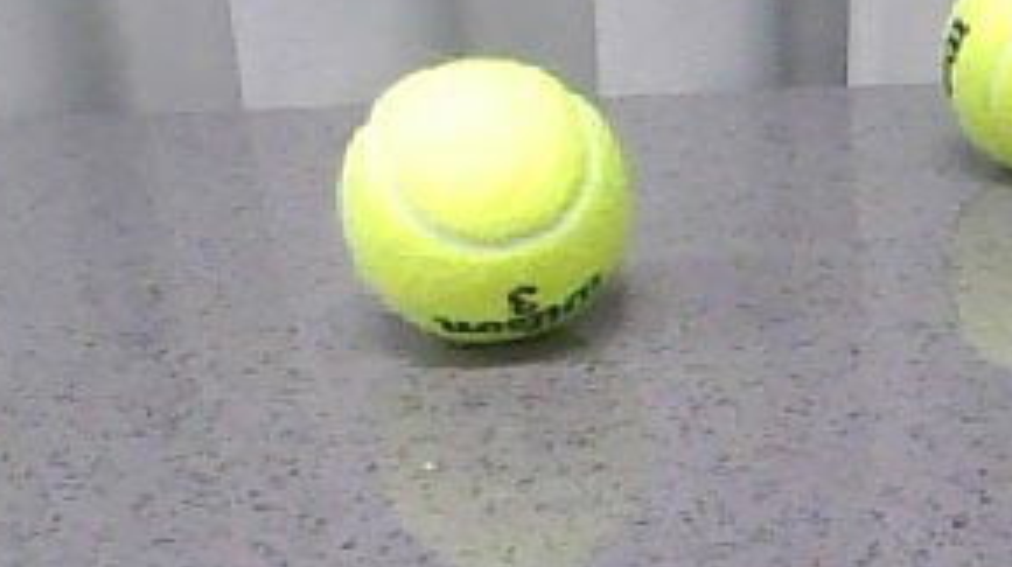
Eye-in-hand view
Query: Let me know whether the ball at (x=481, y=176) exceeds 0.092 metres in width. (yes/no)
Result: no
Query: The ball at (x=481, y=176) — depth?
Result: 0.404 metres
